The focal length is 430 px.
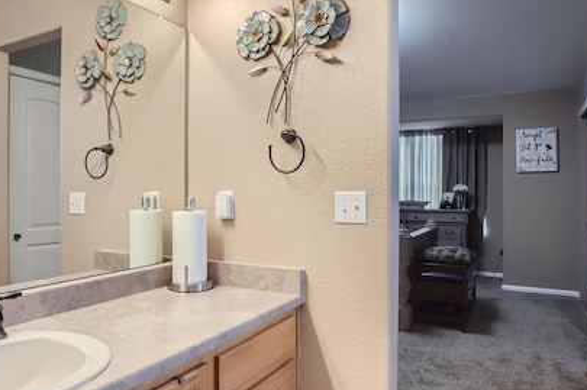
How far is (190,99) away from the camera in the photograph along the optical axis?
6.54 ft

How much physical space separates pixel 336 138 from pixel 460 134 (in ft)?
19.3

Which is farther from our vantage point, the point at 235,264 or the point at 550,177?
the point at 550,177

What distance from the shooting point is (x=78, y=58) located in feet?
5.22

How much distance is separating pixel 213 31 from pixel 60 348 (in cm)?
144

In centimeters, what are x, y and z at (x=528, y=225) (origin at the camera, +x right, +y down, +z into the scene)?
(299, 40, 585)

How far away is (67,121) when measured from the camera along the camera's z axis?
60.8 inches

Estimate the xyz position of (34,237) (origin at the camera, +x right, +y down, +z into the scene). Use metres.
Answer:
(-0.88, 0.14, 1.41)

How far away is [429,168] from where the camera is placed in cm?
721

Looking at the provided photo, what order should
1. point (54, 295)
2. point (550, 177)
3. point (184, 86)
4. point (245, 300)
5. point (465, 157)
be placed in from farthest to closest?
point (465, 157)
point (550, 177)
point (184, 86)
point (245, 300)
point (54, 295)

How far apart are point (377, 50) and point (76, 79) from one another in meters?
1.13

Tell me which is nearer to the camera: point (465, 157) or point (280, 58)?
point (280, 58)

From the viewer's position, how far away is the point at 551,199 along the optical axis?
18.8 feet

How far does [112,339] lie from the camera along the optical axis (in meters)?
1.13

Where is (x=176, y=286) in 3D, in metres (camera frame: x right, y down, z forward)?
(-0.48, 0.37, 1.72)

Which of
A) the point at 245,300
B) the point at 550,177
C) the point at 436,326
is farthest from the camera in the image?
the point at 550,177

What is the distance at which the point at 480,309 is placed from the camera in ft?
15.9

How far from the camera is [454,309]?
4069 millimetres

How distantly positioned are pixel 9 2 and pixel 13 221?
70 centimetres

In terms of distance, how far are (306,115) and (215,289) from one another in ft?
2.64

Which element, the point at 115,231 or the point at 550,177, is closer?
the point at 115,231

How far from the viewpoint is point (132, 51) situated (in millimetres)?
1778

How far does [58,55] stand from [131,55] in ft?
1.04
